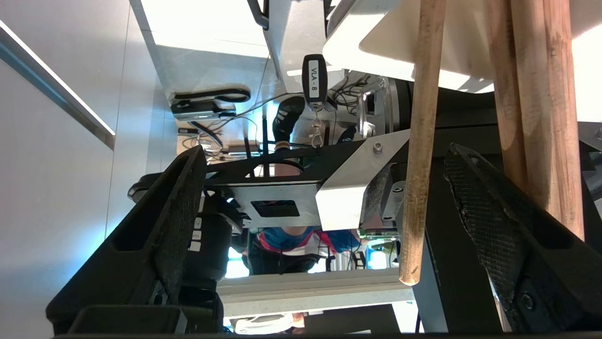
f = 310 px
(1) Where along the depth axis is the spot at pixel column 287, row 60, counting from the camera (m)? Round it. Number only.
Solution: 0.63
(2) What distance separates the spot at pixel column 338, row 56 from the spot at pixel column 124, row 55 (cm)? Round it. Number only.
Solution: 78
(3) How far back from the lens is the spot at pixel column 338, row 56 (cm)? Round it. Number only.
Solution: 9
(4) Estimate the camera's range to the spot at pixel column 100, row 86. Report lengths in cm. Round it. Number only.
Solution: 56
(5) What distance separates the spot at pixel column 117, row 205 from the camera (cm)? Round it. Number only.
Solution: 64
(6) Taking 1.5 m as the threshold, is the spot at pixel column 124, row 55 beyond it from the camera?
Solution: no
